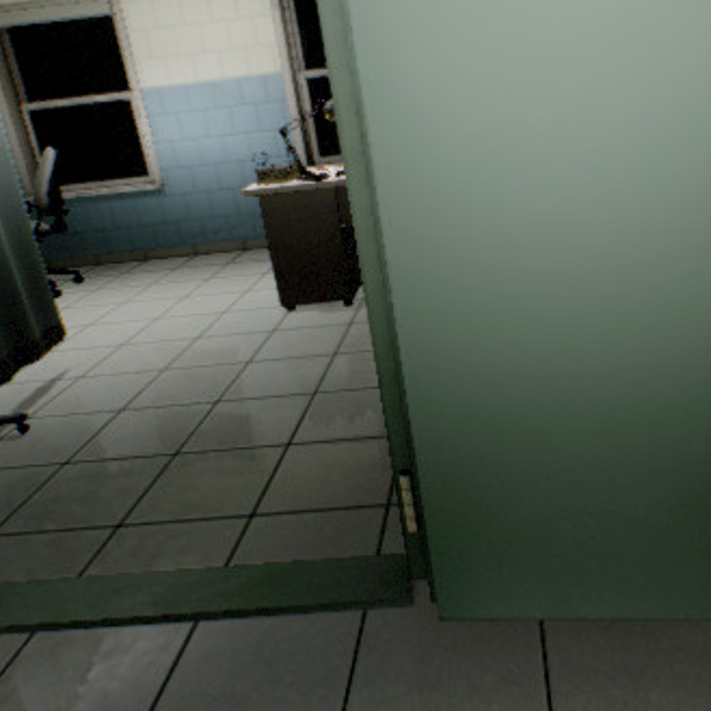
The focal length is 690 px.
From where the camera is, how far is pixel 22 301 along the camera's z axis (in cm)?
404

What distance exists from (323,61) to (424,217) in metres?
5.47

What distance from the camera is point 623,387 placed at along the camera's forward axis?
1.54 metres

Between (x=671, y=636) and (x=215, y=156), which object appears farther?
(x=215, y=156)

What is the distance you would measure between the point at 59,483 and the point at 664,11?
2905 mm

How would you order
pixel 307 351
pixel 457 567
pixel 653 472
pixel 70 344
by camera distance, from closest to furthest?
pixel 653 472 → pixel 457 567 → pixel 307 351 → pixel 70 344

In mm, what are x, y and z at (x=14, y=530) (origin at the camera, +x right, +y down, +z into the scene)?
(-1239, 636, 2881)

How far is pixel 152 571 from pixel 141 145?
18.0 feet

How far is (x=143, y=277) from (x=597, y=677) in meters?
5.65

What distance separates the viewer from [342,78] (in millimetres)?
1519

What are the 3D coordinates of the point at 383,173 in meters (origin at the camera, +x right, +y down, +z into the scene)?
(0.07, -0.40, 1.49)

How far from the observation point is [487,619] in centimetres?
190

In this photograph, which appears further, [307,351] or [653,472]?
[307,351]

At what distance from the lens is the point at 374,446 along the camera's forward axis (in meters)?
2.95

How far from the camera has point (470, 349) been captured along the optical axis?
5.24ft

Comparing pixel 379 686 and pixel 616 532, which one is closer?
pixel 616 532

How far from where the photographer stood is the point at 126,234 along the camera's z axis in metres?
7.22

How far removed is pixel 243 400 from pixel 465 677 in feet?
6.90

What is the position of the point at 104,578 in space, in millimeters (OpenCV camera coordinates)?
(-775, 701, 2440)

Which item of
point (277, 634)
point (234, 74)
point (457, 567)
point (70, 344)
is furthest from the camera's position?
point (234, 74)

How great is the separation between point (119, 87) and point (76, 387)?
385cm

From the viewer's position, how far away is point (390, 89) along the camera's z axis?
55.6 inches

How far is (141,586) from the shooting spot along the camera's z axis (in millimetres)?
2357
